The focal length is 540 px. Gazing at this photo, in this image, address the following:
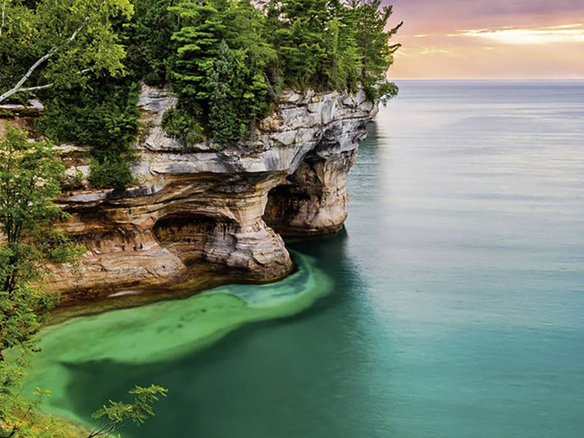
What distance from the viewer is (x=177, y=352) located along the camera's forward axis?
20451mm

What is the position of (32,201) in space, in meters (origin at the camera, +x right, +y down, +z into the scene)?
(-7.71, -0.50, 15.46)

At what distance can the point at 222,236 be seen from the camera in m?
27.2

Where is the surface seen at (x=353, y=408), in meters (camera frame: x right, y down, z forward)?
(2.02, 6.29, 18.21)

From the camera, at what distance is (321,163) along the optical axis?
32277 millimetres

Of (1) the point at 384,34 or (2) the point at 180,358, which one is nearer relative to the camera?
(2) the point at 180,358

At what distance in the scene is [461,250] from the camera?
34.1 meters

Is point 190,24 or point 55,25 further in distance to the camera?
point 190,24

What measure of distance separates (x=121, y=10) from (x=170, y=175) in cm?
806

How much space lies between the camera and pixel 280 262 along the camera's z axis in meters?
27.9

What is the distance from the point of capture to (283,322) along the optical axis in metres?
23.7

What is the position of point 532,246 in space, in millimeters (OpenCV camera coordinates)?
(15116, 1720, 35074)

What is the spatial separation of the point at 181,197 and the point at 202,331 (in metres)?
6.89

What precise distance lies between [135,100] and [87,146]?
119 inches

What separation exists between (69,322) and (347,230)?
68.8 feet

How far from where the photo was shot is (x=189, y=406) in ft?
57.2

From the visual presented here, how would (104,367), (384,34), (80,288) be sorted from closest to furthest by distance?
1. (104,367)
2. (80,288)
3. (384,34)

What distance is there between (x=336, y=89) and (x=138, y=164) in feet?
37.1

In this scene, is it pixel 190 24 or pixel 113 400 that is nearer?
pixel 113 400

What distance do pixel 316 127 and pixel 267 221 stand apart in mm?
9296

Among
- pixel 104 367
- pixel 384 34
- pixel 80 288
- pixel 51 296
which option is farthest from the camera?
pixel 384 34

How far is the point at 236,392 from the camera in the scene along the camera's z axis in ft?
60.7

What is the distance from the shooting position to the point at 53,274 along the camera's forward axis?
22.2 metres
